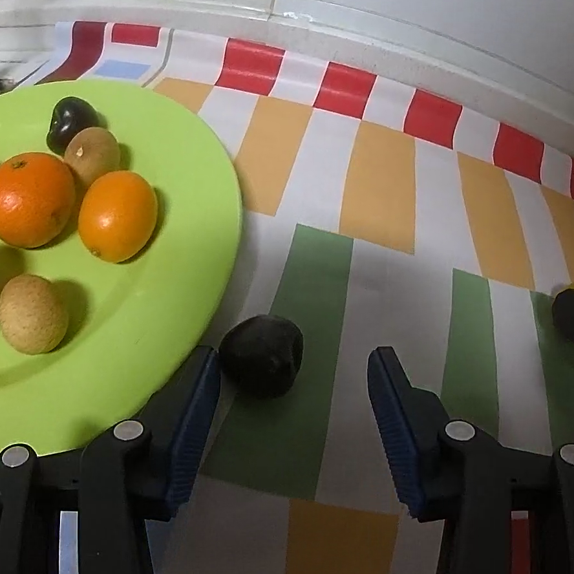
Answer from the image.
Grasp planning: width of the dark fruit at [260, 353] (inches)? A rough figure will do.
1 in.
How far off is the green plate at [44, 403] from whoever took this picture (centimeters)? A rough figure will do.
10 cm.
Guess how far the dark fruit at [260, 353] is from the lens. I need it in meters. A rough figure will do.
0.11 m.
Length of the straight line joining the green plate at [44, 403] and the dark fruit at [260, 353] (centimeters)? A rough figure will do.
7 cm.
